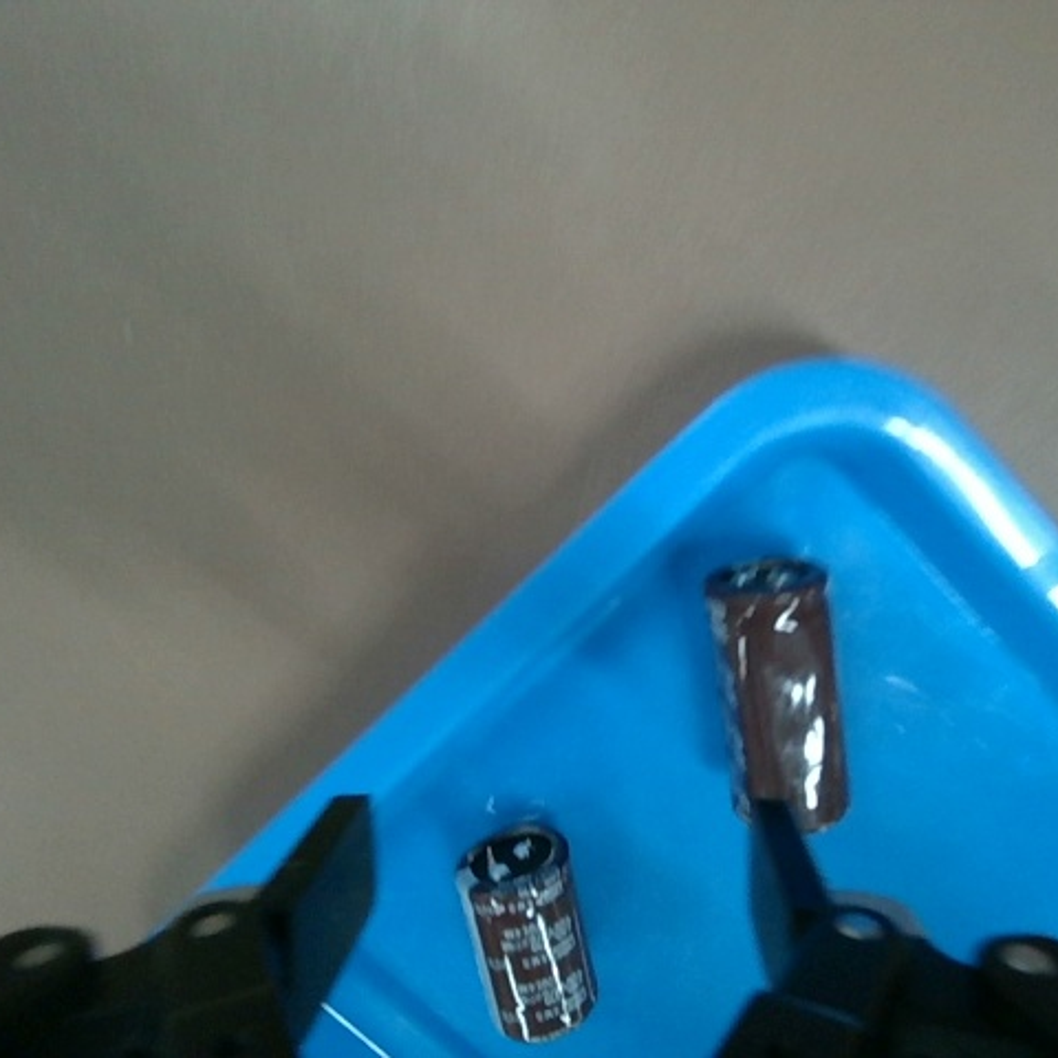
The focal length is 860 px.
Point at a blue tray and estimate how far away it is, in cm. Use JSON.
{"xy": [1050, 783], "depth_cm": 22.1}
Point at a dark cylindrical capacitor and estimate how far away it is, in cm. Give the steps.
Location: (514, 876)
Edges: (476, 947), (581, 920)
Size in pixels = √((581 - 476)² + (947 - 920)²) = 108 px
Actual size ≈ 2.7 cm
Distance from the camera = focal length × actual size / size in pixels = 860 × 2.7 / 108 = 21.5 cm
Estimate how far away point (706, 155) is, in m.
0.193
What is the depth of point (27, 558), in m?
0.225
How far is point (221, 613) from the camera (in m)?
0.225
